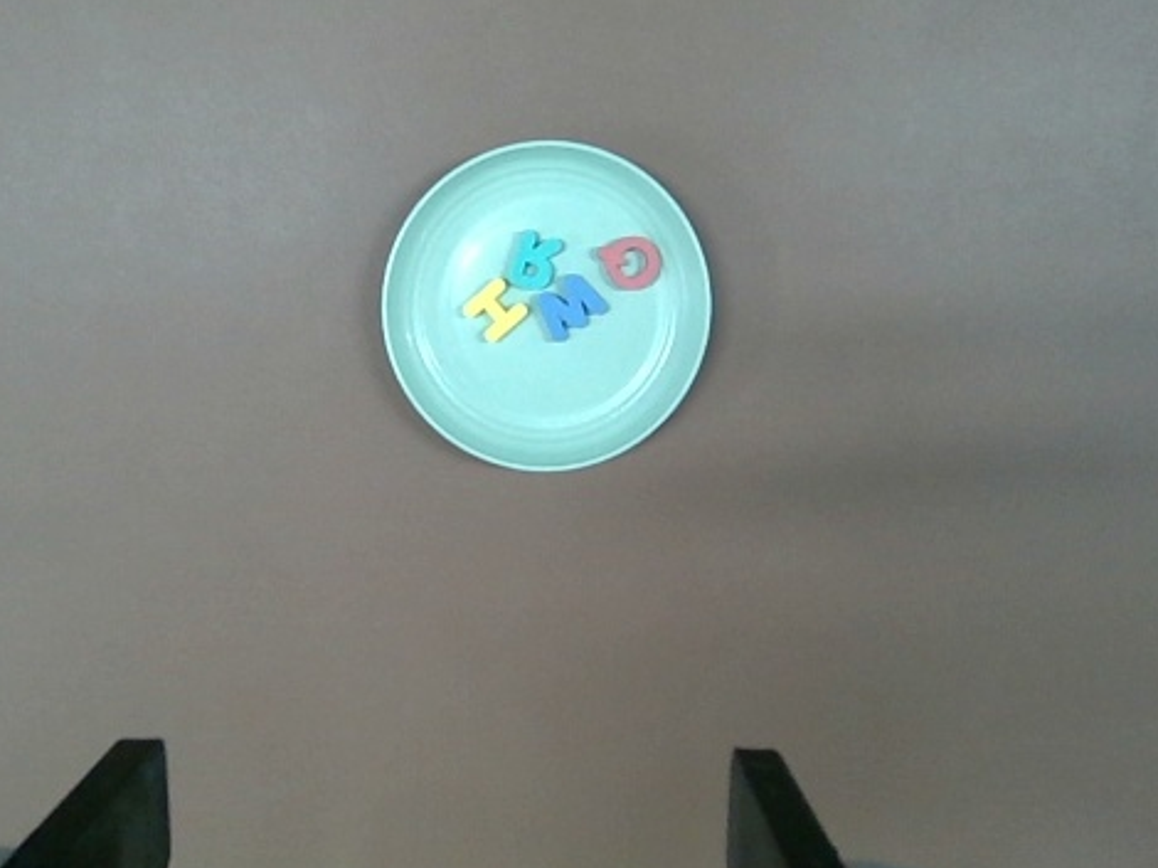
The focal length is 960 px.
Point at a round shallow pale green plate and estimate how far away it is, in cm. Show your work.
Pixel: (429, 363)
Opposite edges: (546, 141), (546, 472)
Size in pixels = 472 - 141 = 331 px
Actual size ~ 20.0 cm
Depth = focal length * actual size / size in pixels = 960 * 20.0 / 331 = 58.0 cm
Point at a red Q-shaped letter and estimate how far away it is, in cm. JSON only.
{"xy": [629, 265], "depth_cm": 59.1}
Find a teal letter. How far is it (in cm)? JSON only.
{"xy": [540, 260], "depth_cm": 58.8}
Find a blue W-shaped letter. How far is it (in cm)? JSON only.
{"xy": [575, 299], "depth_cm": 59.5}
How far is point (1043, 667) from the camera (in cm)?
65.3
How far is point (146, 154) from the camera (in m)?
0.58
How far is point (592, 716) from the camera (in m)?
0.66
